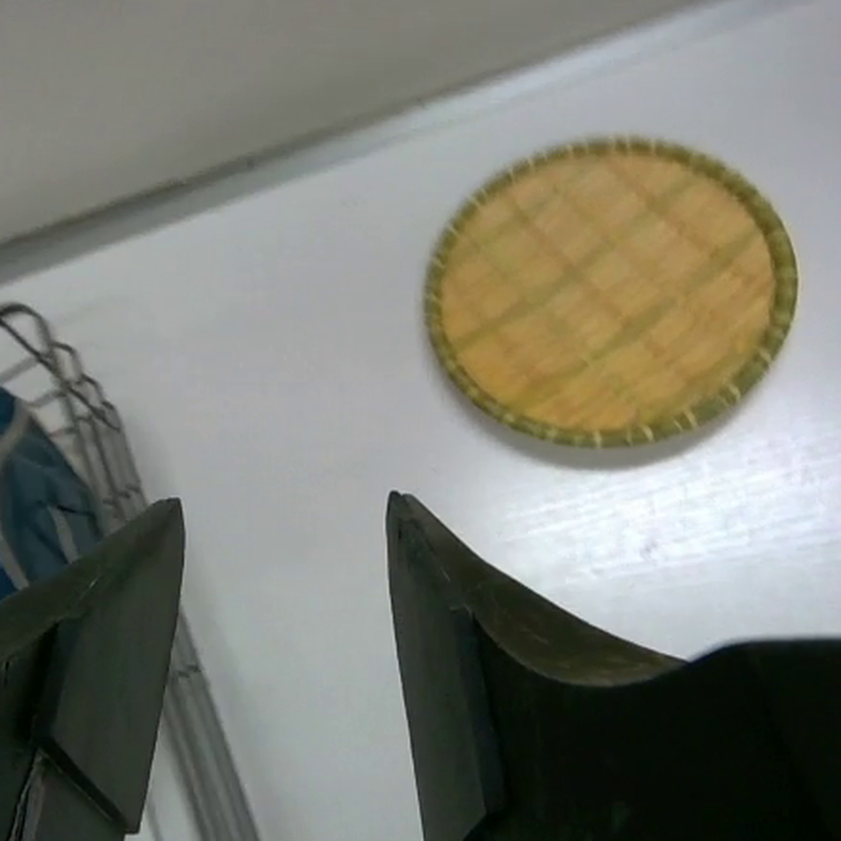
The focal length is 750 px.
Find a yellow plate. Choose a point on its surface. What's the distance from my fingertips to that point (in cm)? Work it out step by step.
Where the fingertips would meet: at (284, 514), depth ≈ 14.9 cm
Yellow plate: at (612, 289), depth ≈ 39.0 cm
Forward = object depth − fingertip depth = 39.0 − 14.9 = 24.1 cm
Right of the fingertips ≈ 16.2 cm
Down from the fingertips ≈ -8.6 cm
Distance = √(forward² + right² + down²) = √(24.1² + 16.2² + (-8.6)²) = 30.3 cm
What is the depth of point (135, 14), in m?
0.435
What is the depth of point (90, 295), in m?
0.525
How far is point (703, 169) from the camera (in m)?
0.386
